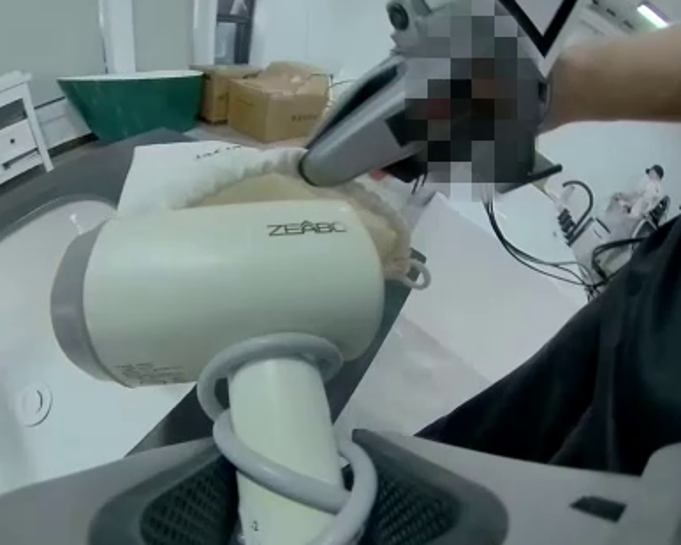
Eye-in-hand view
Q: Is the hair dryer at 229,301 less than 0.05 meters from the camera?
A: nope
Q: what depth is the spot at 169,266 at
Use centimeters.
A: approx. 7.0 centimeters
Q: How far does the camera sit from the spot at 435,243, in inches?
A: approx. 42.0 inches
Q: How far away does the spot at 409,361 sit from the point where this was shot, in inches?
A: approx. 43.5 inches
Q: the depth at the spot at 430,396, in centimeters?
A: approx. 103.1 centimeters
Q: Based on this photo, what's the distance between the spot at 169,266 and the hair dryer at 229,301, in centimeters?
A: approx. 2.2 centimeters
